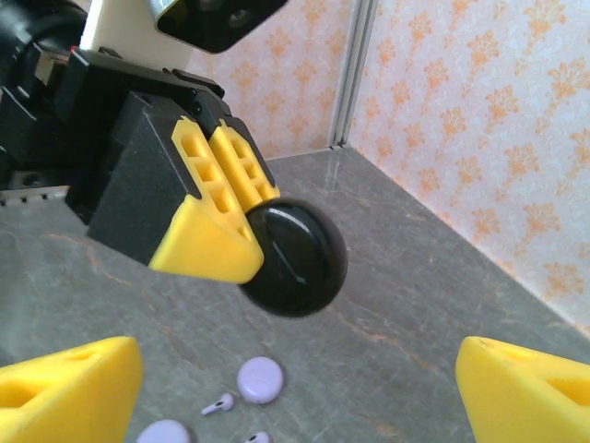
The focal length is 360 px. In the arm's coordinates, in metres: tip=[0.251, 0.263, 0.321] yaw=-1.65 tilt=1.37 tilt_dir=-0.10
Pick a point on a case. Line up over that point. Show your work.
Case: pixel (300, 263)
Where the gripper would land: below the picture
Error right in the picture: about 0.001 m
Error up in the picture: about 0.046 m
Picture right, in the arm's axes = (cos(yaw), sin(yaw)) = (cos(-1.65), sin(-1.65)) = (-0.079, -0.997)
Picture up, in the arm's axes = (-sin(yaw), cos(yaw)) = (0.997, -0.079)
Move = error right * picture right + error up * picture up = 0.001 * (-0.079, -0.997) + 0.046 * (0.997, -0.079) = (0.046, -0.005) m
Target = tip + move = (0.251, 0.263) + (0.046, -0.005) = (0.297, 0.258) m
Distance to move = sqrt(0.046^2 + (-0.005)^2) = 0.046 m
Lined up before moving (within 0.02 m)? 0.046 >= 0.02, so no
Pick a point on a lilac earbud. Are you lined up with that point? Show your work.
Lilac earbud: pixel (219, 404)
Where the gripper would land: below the picture
Error right in the picture: about -0.049 m
Error up in the picture: about 0.126 m
Picture right, in the arm's axes = (cos(yaw), sin(yaw)) = (cos(-1.65), sin(-1.65)) = (-0.079, -0.997)
Picture up, in the arm's axes = (-sin(yaw), cos(yaw)) = (0.997, -0.079)
Move = error right * picture right + error up * picture up = -0.049 * (-0.079, -0.997) + 0.126 * (0.997, -0.079) = (0.129, 0.039) m
Target = tip + move = (0.251, 0.263) + (0.129, 0.039) = (0.380, 0.302) m
Distance to move = sqrt(0.129^2 + 0.039^2) = 0.135 m
Lined up (within 0.02 m)? 0.135 >= 0.02, so no
